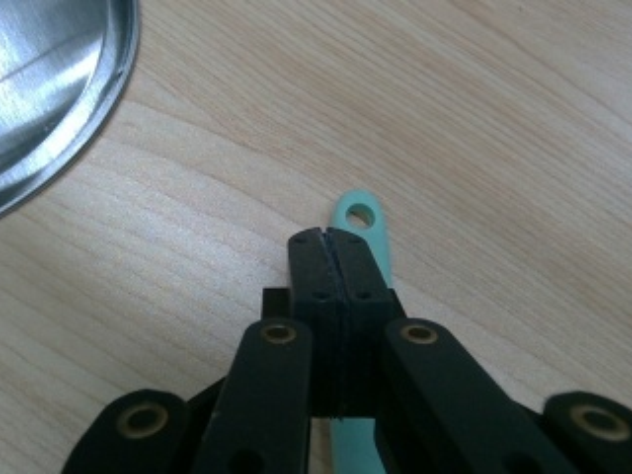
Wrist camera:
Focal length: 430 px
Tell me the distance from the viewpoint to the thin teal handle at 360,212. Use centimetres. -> 12.8 centimetres, roughly.
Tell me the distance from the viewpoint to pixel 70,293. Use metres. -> Roughly 0.110 metres.
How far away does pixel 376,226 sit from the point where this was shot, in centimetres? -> 12.6 centimetres from the camera.
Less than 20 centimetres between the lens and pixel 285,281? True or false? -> true
